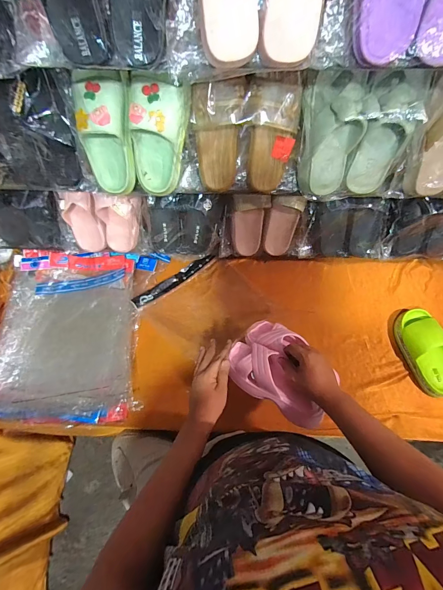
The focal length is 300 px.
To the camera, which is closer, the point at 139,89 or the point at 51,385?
the point at 139,89

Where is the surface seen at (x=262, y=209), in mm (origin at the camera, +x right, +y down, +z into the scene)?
(109, -226, 777)

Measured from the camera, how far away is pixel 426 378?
0.79m

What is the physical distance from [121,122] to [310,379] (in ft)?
1.95

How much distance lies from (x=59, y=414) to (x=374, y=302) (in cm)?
93.2

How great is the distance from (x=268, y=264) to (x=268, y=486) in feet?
2.44

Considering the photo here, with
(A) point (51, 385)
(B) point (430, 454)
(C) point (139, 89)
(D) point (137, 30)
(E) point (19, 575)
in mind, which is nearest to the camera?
(D) point (137, 30)

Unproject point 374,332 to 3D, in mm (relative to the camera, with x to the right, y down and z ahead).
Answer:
(449, 110, 864)

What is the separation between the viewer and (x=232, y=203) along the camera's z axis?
779 mm

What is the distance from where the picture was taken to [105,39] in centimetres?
39.7

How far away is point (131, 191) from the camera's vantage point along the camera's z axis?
0.62 metres

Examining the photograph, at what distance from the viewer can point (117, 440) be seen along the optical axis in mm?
794

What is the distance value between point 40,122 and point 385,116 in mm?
609

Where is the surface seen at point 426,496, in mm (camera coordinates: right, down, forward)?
(288, 283, 414)

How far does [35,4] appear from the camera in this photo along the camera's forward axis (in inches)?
15.21

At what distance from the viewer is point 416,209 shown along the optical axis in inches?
28.51

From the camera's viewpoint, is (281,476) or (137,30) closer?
(281,476)

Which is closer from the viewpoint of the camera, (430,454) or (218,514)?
(218,514)

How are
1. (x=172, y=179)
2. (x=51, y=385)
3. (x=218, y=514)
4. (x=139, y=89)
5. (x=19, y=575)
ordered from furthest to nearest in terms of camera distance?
(x=19, y=575) → (x=51, y=385) → (x=172, y=179) → (x=139, y=89) → (x=218, y=514)

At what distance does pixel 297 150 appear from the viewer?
1.899 feet

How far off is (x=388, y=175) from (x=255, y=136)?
27.2 centimetres

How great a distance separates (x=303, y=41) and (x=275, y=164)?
0.22 metres

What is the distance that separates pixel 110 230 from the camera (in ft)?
2.63
